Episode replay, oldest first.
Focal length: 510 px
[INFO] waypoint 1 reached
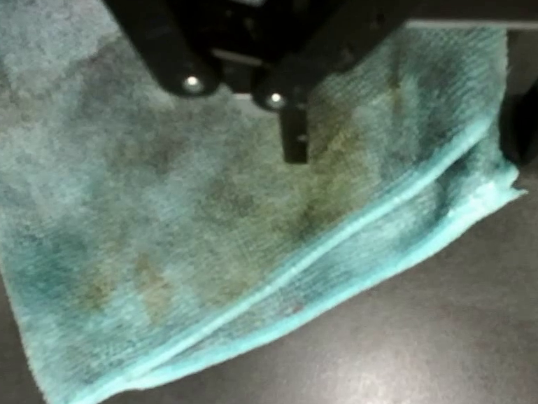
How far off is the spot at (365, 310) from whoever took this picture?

16.8cm

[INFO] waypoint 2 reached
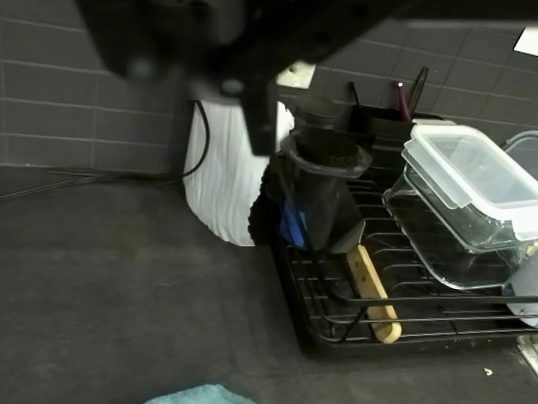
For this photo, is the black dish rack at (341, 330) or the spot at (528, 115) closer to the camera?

the black dish rack at (341, 330)

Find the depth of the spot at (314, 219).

50.8cm

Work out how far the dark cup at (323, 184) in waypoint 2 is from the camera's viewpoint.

48.8cm

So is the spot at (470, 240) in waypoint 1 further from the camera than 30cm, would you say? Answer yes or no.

no

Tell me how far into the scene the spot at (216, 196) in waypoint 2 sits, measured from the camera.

54.7cm

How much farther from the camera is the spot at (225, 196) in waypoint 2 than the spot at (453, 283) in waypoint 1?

37.2cm

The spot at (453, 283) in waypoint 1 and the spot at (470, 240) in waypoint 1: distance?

1.5cm

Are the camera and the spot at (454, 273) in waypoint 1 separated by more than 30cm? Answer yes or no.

no

